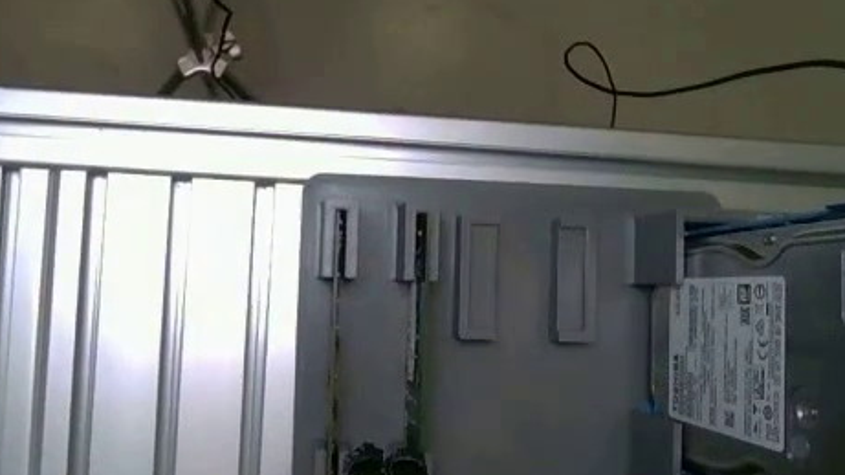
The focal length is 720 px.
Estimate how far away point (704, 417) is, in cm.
29.2
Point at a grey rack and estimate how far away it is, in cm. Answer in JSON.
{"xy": [517, 420], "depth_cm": 33.8}
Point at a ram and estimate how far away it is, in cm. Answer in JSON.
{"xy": [413, 336], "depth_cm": 33.0}
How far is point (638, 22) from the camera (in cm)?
125.2
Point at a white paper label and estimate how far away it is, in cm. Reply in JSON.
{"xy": [728, 364], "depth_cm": 27.9}
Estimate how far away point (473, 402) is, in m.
0.34
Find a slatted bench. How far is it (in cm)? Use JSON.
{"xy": [13, 364], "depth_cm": 33.2}
